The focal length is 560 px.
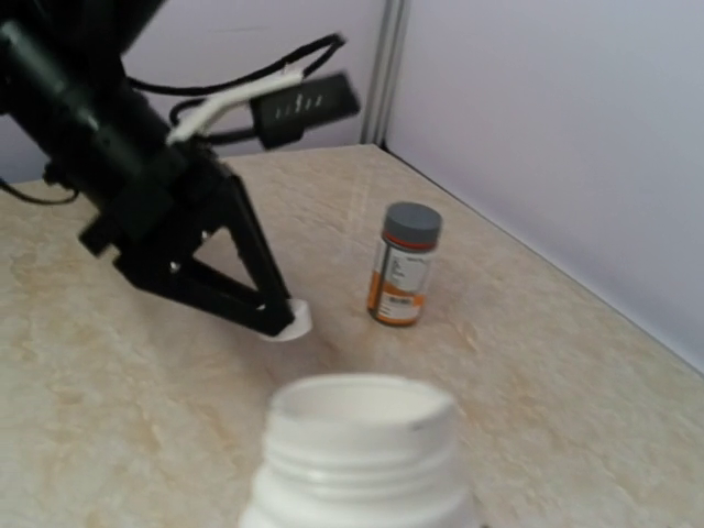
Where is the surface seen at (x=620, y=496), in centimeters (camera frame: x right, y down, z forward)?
(21.4, 18.1, 39.3)

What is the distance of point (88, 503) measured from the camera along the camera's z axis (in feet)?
1.06

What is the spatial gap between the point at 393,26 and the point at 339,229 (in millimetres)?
415

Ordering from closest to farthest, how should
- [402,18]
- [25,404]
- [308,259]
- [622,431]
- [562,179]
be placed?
[25,404], [622,431], [308,259], [562,179], [402,18]

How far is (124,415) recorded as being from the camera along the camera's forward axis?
388 mm

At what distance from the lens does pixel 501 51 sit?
0.73 meters

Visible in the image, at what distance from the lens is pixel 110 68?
0.794ft

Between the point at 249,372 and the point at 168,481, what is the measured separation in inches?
4.74

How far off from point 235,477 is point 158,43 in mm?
588

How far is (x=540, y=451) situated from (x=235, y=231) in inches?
12.31

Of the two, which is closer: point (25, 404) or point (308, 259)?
point (25, 404)

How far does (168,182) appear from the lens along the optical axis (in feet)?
0.78

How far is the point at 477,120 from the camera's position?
0.79 metres

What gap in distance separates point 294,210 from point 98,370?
0.34 m

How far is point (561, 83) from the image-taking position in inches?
25.97

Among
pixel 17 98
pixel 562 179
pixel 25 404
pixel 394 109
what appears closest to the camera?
pixel 17 98

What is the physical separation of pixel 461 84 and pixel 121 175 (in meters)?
0.66

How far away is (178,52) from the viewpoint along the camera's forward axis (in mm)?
729

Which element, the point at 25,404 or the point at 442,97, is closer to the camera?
the point at 25,404

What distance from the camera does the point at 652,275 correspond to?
1.986 feet

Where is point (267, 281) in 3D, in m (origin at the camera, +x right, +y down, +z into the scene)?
(-0.039, 0.008, 0.274)

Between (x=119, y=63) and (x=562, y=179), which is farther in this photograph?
(x=562, y=179)

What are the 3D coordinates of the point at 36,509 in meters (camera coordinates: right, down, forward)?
(-0.195, 0.154, 0.310)
